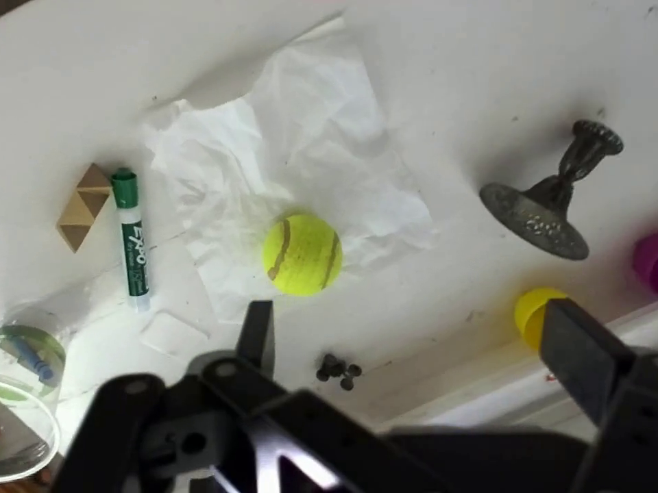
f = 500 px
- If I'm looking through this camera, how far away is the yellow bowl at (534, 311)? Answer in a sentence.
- Seen from the camera, the yellow bowl at (534, 311) lies at a depth of 46.2 cm.
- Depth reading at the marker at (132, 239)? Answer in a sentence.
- The distance between the lens and the marker at (132, 239) is 37.7 cm.
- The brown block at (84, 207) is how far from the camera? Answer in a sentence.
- The brown block at (84, 207) lies at roughly 35.5 cm from the camera.
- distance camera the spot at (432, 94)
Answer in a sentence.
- Measured from the camera, the spot at (432, 94) is 38.1 cm away.
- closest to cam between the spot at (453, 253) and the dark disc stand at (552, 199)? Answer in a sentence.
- Out of the spot at (453, 253) and the dark disc stand at (552, 199), closest to the camera is the dark disc stand at (552, 199).
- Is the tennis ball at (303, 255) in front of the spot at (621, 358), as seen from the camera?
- No
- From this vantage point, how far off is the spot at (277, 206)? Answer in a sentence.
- From the viewpoint of this photo, the spot at (277, 206) is 39.3 cm away.
